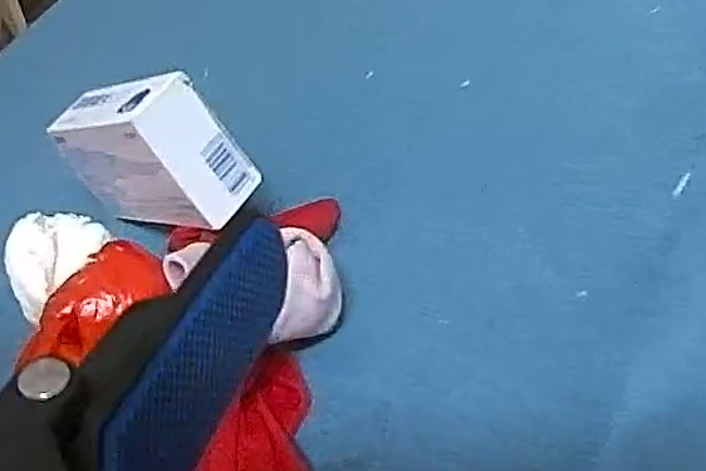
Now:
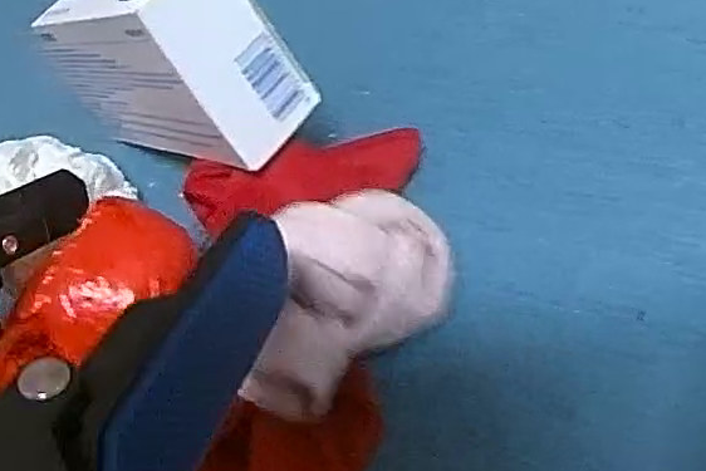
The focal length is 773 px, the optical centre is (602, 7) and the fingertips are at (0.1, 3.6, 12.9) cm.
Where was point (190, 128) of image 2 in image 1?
[172, 203]
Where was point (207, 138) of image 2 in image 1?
[184, 210]
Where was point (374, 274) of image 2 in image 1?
[295, 290]
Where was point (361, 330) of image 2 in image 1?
[288, 329]
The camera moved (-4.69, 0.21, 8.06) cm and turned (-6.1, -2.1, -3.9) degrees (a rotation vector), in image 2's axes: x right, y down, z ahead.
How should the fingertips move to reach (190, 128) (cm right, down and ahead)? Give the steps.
Match in image 1: (172, 203)
Lens distortion: too large to triangulate
Estimated depth ≈ 19.1 cm
Right of the camera ≈ -11.5 cm
Down from the camera ≈ 3.4 cm
From the fingertips = (right, down, depth) - fingertips = (-11.5, 3.4, 19.1) - (0.1, 3.6, 12.9) = (-11.6, -0.2, 6.2) cm
If I closed now, would that point be between the fingertips? no
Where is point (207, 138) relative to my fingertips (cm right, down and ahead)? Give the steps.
Match in image 1: (184, 210)
Lens distortion: too large to triangulate
Estimated depth ≈ 18.8 cm
Right of the camera ≈ -10.7 cm
Down from the camera ≈ 3.6 cm
From the fingertips = (right, down, depth) - fingertips = (-10.7, 3.6, 18.8) - (0.1, 3.6, 12.9) = (-10.8, 0.0, 5.9) cm
If I closed now, would that point be between the fingertips? no
